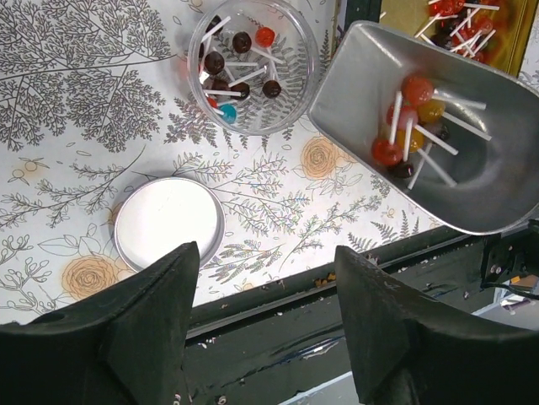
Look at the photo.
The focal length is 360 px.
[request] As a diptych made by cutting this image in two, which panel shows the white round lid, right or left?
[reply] left
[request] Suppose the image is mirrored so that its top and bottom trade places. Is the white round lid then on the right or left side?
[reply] left
